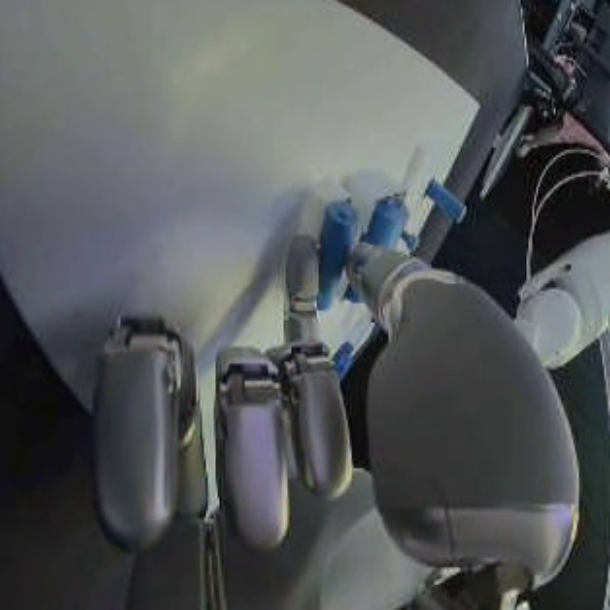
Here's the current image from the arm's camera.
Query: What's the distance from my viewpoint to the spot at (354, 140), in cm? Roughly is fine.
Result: Around 12 centimetres.
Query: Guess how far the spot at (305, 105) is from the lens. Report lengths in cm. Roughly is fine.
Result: Depth: 9 centimetres.
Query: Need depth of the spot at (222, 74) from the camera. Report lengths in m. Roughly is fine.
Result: It's roughly 0.06 metres from the lens.
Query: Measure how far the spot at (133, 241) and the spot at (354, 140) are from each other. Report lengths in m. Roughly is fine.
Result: The distance is about 0.11 metres.
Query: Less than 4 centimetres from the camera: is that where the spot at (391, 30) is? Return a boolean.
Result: false
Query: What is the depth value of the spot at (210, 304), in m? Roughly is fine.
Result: Roughly 0.11 metres from the viewpoint.
